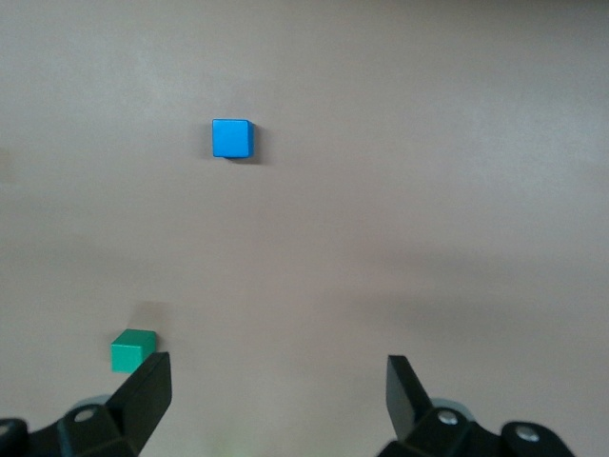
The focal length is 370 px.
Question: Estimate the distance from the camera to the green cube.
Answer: About 56.5 cm.

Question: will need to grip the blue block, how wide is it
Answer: About 5.5 cm.

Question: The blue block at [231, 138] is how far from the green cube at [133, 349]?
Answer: About 35.7 cm.

